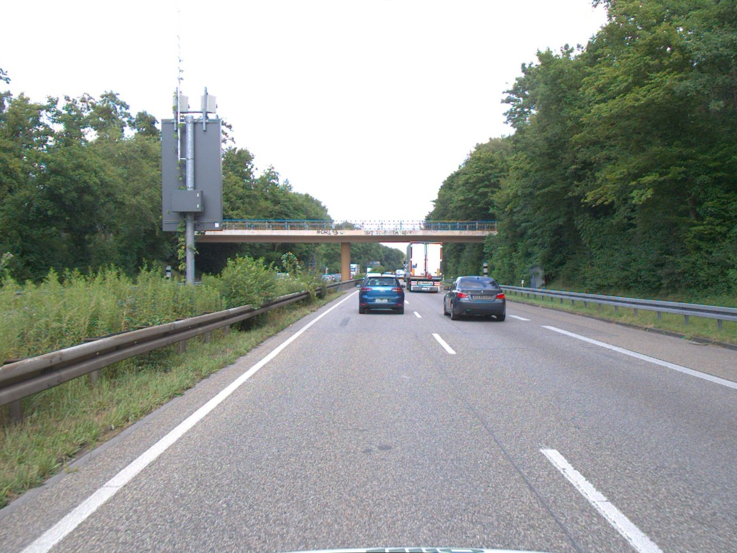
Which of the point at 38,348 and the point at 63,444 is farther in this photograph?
the point at 38,348

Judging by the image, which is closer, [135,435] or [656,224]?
[135,435]

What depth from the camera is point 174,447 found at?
21.5ft

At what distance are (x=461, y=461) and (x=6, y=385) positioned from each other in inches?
148

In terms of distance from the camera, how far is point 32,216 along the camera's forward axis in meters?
42.2

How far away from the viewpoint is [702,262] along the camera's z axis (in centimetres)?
2678

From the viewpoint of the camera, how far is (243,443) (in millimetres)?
6750

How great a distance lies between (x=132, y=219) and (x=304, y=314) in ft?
115

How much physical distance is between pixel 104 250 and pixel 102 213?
30.6 feet

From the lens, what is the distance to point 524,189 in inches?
1701

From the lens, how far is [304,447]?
21.5 feet

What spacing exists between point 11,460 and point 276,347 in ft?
32.3

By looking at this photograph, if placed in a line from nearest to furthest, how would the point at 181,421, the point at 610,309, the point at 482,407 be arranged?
1. the point at 181,421
2. the point at 482,407
3. the point at 610,309

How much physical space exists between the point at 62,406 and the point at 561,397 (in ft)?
19.1

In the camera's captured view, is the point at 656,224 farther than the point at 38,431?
Yes

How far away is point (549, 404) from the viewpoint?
886cm

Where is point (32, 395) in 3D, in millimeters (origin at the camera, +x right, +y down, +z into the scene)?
(-2836, 958, 6362)

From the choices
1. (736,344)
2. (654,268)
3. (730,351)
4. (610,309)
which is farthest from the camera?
(654,268)

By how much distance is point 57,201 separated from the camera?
43465 mm

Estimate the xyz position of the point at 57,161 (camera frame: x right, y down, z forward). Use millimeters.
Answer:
(-16964, -5943, 40938)

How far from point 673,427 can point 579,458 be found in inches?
73.9

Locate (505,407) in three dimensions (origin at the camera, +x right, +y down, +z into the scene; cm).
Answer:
(161, 145, 866)

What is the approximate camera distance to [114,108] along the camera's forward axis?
71.3m
